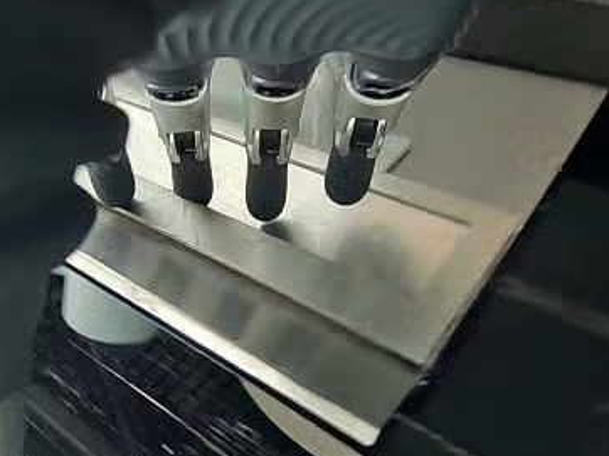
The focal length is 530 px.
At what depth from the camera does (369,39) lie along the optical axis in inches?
3.34

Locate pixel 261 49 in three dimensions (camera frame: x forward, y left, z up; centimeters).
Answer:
(8.1, 0.7, 2.6)

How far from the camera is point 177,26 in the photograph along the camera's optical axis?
0.070 meters

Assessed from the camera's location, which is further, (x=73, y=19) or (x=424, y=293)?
(x=424, y=293)

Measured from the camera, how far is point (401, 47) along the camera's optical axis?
0.088 metres

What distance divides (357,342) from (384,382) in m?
0.012

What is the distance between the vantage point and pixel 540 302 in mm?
150

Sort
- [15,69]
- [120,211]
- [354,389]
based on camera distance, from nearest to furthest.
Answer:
[15,69]
[354,389]
[120,211]

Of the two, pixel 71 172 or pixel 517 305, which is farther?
pixel 517 305

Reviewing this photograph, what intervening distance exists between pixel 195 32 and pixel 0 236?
0.041 metres

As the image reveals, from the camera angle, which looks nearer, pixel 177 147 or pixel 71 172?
pixel 71 172

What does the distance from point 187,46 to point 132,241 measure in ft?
0.334

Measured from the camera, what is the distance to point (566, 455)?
0.124 meters

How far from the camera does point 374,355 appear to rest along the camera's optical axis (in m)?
0.122

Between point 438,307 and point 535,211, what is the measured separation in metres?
0.057

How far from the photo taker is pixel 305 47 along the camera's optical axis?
83mm

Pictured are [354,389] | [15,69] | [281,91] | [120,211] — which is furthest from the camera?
[120,211]

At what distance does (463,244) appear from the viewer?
14.9 centimetres

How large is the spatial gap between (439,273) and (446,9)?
75 mm

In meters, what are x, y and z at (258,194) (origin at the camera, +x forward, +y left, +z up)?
(0.165, 0.014, 0.010)

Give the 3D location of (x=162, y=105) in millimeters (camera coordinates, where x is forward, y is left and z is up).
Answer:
(146, 39, 34)

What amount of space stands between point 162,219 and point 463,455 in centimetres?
10.6

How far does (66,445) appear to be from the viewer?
291 millimetres
